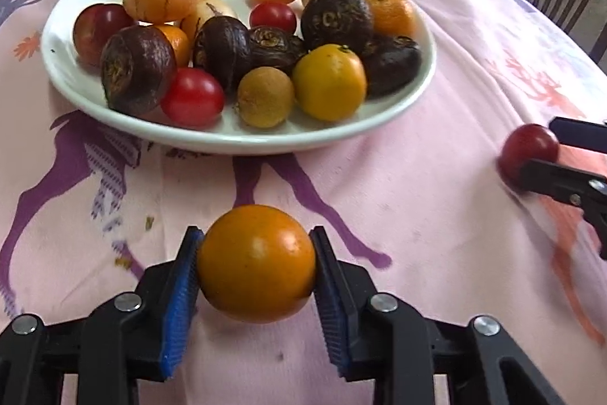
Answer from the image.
Input: Pushing the white plate @ column 419, row 84 rightward: does that bring it nearer the image centre?
Output: No.
Input: If the gripper traveled in a straight line from the camera to each object, which trip would be longer, the small orange @ column 257, row 260 or the red fruit @ column 527, row 146?
Output: The red fruit.
Input: If one arm comes in from the left edge of the photo and another from the right, which arm is nearer to the white plate @ column 419, row 84, right or left?
Output: Right.
Input: If a sonar at the camera pinged, whose echo would come back last, the small orange @ column 257, row 260 or the red fruit @ column 527, row 146?
Output: The red fruit.
Input: A curtain drawn sideways across the camera's view hides the red fruit @ column 527, row 146 sooner than the small orange @ column 257, row 260. Was it drawn from the right or left?
Output: Right.
Input: After spinning the image half a turn, is the red fruit @ column 527, row 146 on the right-hand side?
Output: No.
